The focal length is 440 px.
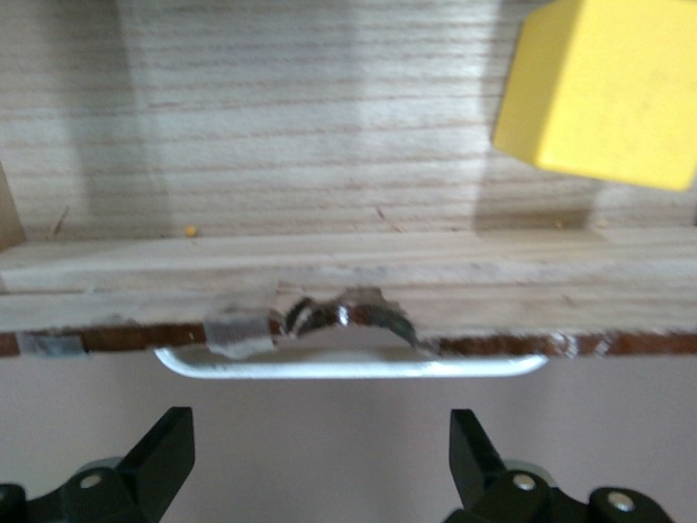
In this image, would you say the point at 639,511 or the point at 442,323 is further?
the point at 442,323

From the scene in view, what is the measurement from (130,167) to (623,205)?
8.13 inches

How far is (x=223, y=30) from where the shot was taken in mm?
166

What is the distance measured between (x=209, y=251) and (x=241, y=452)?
251 millimetres

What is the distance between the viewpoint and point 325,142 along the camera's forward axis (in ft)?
0.582

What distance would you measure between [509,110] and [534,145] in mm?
33

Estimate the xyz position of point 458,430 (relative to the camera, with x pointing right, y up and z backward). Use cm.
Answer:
(3.5, -5.4, -13.8)

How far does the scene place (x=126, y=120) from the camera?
17.7cm

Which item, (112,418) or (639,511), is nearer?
(639,511)

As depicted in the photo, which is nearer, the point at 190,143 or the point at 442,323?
the point at 442,323

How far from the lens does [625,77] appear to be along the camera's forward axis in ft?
0.393

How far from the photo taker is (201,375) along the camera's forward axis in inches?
7.16

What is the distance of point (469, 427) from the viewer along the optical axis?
0.445 feet

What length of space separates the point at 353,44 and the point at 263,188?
66 mm

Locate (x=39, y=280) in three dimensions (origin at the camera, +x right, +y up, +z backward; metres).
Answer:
(-0.116, -0.007, -0.163)

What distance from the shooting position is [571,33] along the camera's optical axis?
12.1 centimetres

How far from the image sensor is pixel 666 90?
120 millimetres

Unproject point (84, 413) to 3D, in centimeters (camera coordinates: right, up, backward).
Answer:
(-21.6, -12.4, -35.2)

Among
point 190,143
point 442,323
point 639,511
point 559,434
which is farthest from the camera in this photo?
point 559,434

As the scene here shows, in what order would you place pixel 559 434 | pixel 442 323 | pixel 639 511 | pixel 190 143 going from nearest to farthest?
pixel 639 511 < pixel 442 323 < pixel 190 143 < pixel 559 434

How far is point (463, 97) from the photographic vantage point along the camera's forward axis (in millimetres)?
171

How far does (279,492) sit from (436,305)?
31.1 cm

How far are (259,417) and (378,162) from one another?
254 millimetres
